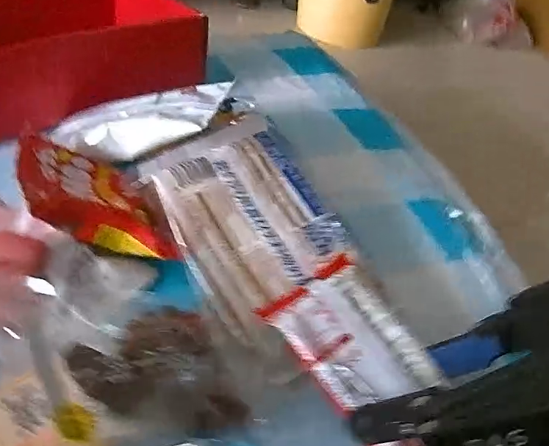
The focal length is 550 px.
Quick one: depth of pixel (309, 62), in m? Depth: 0.484 metres.
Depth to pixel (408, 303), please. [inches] I'd say 11.7 inches.
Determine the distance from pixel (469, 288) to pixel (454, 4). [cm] 128.9 centimetres
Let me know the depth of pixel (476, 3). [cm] It's roughly 129.7 centimetres from the lens.
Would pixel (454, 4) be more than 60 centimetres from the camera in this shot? Yes.
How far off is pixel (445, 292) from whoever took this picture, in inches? Maybe 12.1 inches.
